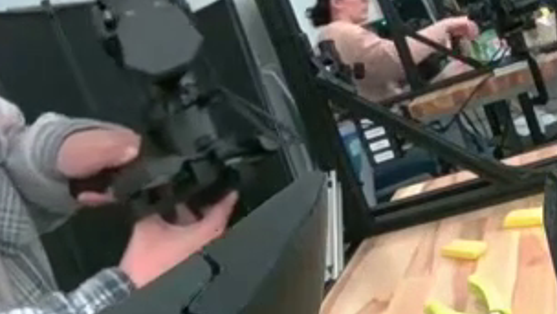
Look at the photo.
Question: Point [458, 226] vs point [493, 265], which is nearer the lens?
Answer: Point [493, 265]

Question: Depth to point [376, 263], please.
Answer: Approximately 73.3 cm

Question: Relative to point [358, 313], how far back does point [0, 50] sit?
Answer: Approximately 201.2 cm

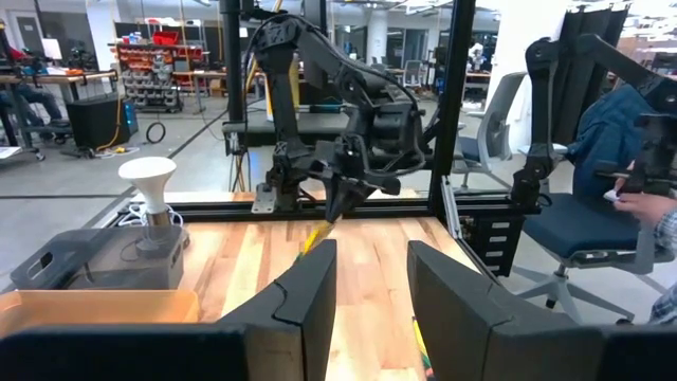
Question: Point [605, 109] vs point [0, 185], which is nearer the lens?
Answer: Point [605, 109]

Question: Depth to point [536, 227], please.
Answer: Approximately 137.1 cm

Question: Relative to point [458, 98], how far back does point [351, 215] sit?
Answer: Approximately 11.1 cm

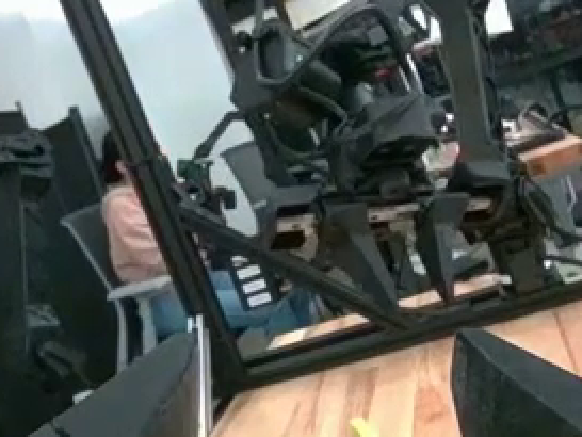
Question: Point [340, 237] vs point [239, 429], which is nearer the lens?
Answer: Point [340, 237]

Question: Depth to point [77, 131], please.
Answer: Approximately 366.0 cm

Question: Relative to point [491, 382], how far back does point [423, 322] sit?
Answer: Approximately 66.6 cm

